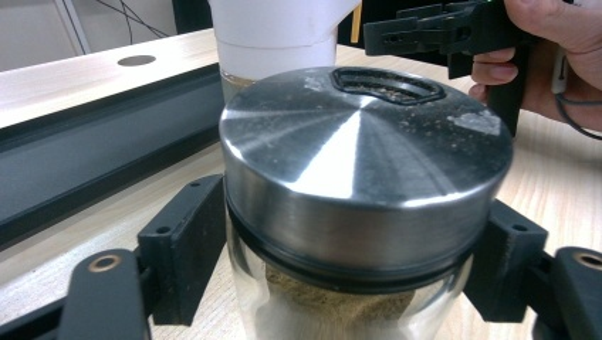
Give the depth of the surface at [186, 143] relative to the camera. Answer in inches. 9 inches.
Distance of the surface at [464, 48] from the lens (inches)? 7 inches.
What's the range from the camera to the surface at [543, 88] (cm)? 21 centimetres.
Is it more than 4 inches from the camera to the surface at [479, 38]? Yes.
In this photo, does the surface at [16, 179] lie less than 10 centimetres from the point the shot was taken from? No.
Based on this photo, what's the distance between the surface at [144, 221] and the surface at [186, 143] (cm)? 7 centimetres.
